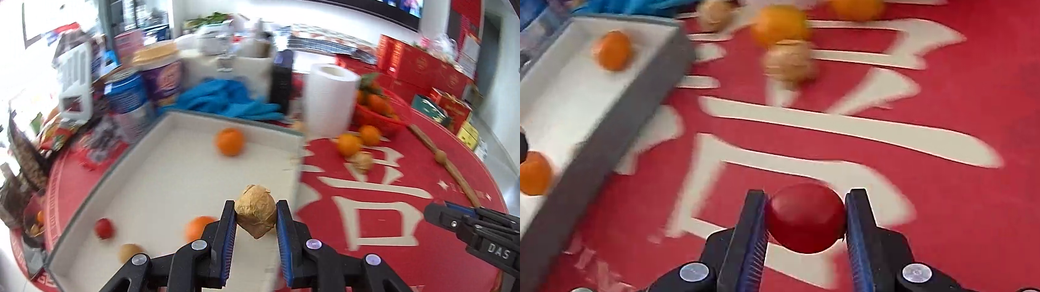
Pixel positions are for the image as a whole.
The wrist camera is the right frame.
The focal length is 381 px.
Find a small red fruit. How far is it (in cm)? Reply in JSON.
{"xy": [804, 217], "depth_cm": 11.2}
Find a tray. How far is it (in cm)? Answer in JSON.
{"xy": [631, 106], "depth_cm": 23.8}
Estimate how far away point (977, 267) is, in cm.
13.6
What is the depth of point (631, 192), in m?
0.217
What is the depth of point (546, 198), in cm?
18.5
